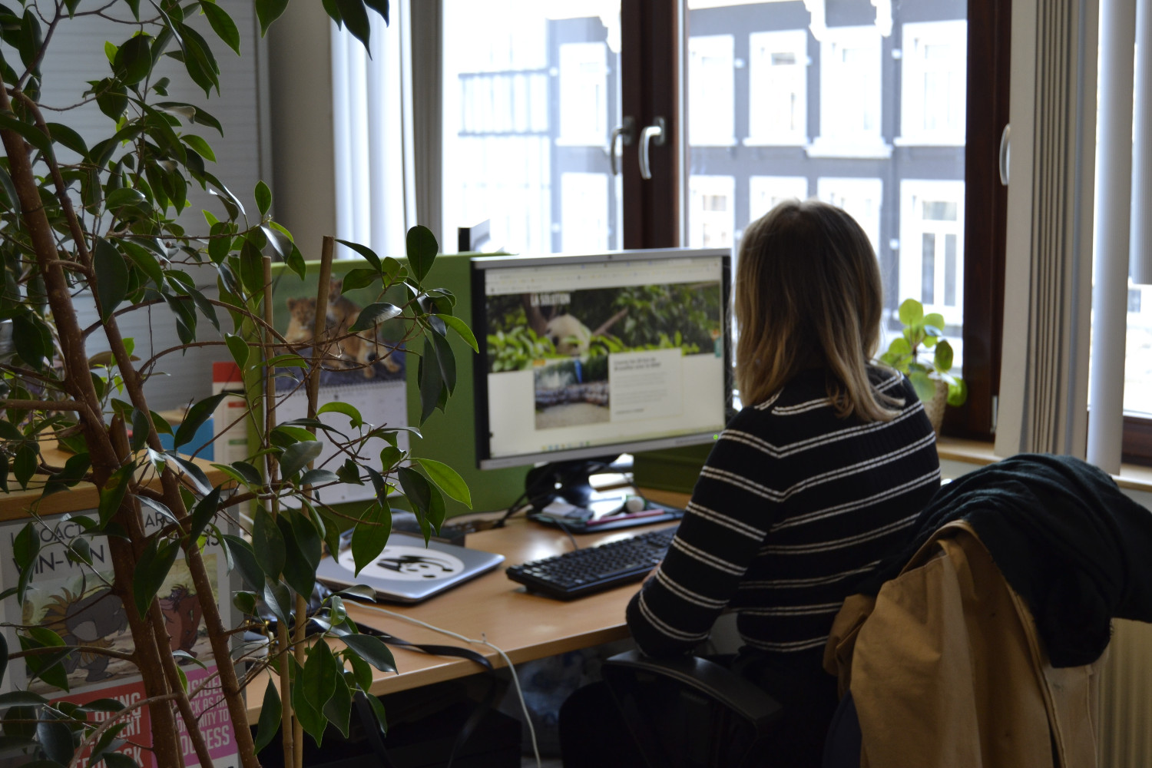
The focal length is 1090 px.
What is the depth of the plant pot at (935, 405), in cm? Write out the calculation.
Edges: (946, 383), (935, 434)
True span ≈ 10.8 cm
Span in pixels = sqrt((946 - 935)^2 + (434 - 383)^2) = 52 px
Distance from the camera = focal length * true span / span in pixels = 1090 * 10.8 / 52 = 226.4 cm
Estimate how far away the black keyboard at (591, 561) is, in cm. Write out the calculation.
Edges: (507, 574), (676, 530)
True span ≈ 29.3 cm
Span in pixels = sqrt((676 - 507)^2 + (574 - 530)^2) = 175 px
Distance from the camera = focal length * true span / span in pixels = 1090 * 29.3 / 175 = 182.5 cm
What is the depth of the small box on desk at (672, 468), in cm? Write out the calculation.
Edges: (633, 459), (712, 448)
True span ≈ 17.3 cm
Span in pixels = sqrt((712 - 633)^2 + (459 - 448)^2) = 80 px
Distance from the camera = focal length * true span / span in pixels = 1090 * 17.3 / 80 = 235.7 cm
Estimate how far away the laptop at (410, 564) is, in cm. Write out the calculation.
Edges: (317, 578), (503, 556)
True span ≈ 31.3 cm
Span in pixels = sqrt((503 - 317)^2 + (578 - 556)^2) = 187 px
Distance from the camera = focal length * true span / span in pixels = 1090 * 31.3 / 187 = 182.4 cm
